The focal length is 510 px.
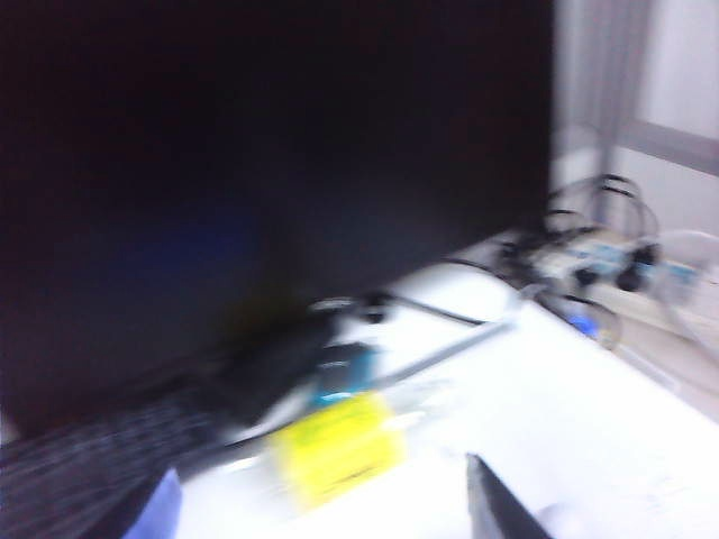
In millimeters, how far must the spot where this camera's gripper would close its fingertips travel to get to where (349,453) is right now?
302

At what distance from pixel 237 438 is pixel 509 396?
24.6 cm

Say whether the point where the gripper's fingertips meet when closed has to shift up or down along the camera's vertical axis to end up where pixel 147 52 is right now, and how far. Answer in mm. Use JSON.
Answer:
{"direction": "up", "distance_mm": 168}

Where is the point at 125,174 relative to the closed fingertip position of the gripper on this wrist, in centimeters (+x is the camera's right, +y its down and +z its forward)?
(-14.7, -10.0, 23.5)

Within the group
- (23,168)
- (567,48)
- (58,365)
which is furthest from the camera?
(567,48)

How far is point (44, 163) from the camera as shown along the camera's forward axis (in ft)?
1.004

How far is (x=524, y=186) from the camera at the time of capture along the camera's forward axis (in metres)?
0.505

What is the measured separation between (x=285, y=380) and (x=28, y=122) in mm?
289

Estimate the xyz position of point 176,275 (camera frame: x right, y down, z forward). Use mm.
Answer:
(-142, 3, 378)

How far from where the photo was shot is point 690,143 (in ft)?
2.009

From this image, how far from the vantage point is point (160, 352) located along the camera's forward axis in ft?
1.324

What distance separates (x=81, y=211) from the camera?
12.90 inches

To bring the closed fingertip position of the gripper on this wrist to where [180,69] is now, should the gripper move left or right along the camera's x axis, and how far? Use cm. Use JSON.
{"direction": "left", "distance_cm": 10.7}

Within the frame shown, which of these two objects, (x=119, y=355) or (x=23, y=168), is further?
(x=119, y=355)

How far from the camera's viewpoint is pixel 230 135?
1.142ft

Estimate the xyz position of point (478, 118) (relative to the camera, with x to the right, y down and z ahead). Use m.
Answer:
(0.093, -0.131, 0.438)

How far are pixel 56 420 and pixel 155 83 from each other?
26.7 centimetres

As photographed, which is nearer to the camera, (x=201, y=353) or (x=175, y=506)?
(x=175, y=506)

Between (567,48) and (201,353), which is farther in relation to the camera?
(567,48)

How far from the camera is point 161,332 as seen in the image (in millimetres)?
396

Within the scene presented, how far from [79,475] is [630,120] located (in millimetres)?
732

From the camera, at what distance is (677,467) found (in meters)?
0.393

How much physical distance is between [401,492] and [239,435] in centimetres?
15.0

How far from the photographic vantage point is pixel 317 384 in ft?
1.516

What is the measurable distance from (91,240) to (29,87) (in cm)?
9.9

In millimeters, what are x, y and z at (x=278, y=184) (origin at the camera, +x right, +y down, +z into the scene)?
(-68, -65, 381)

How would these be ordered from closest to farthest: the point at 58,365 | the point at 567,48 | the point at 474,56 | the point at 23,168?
the point at 23,168
the point at 58,365
the point at 474,56
the point at 567,48
